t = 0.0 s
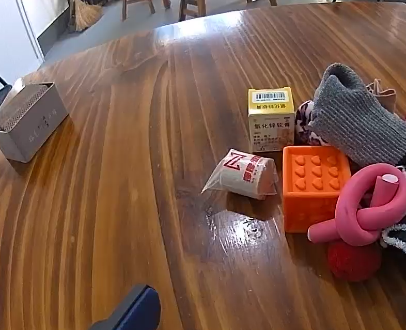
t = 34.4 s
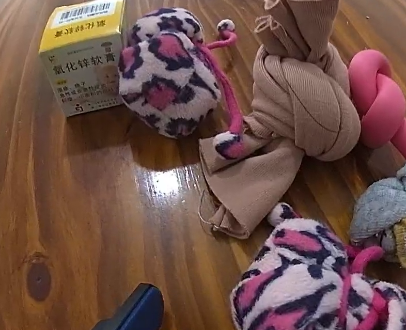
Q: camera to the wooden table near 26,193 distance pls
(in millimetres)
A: 165
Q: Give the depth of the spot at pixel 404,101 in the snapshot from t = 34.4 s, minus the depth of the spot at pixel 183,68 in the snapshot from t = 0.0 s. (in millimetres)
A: -333
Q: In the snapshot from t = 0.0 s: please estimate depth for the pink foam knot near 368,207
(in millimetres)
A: 197
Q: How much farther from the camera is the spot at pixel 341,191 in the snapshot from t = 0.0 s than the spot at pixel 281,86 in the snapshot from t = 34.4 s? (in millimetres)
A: 69
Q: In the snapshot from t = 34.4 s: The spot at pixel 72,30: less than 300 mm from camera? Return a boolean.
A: true
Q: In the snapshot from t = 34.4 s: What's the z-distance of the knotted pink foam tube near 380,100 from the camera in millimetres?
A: 145
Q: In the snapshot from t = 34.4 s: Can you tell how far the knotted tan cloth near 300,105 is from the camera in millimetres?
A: 135
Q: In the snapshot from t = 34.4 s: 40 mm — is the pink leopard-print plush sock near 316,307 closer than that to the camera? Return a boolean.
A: false
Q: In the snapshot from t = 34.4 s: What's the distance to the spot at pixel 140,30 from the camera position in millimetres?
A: 171
